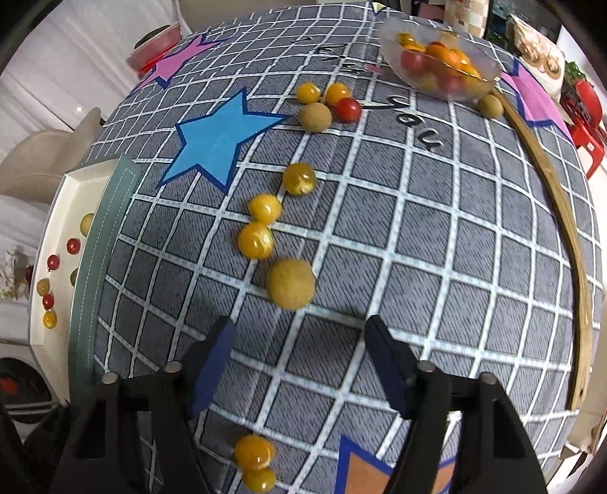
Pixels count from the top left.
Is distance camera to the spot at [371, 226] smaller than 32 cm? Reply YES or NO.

YES

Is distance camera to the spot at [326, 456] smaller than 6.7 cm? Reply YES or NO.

NO

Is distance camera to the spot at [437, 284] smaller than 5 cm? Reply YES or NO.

NO

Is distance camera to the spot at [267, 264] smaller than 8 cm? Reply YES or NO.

NO

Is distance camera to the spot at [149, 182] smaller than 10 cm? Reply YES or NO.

NO

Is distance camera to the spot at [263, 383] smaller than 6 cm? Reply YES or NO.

NO

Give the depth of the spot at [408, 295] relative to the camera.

12.5 cm

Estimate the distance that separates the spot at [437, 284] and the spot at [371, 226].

5.5 cm

